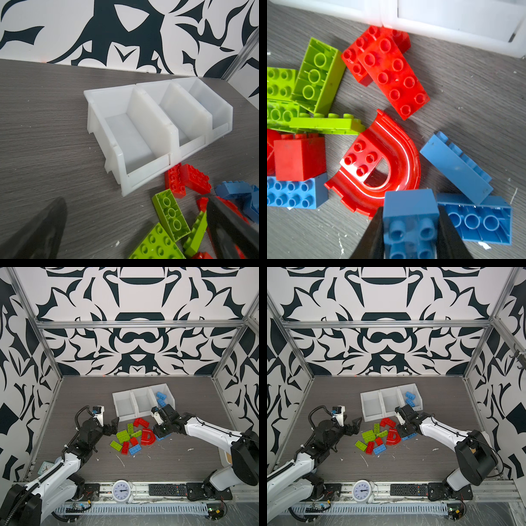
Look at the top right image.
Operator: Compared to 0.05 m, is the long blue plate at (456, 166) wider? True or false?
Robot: False
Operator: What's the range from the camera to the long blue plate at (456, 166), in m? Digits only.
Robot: 0.120
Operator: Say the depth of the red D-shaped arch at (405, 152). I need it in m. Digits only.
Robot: 0.143
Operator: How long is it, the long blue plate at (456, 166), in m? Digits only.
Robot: 0.064
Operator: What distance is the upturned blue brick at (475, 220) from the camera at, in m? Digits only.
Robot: 0.131
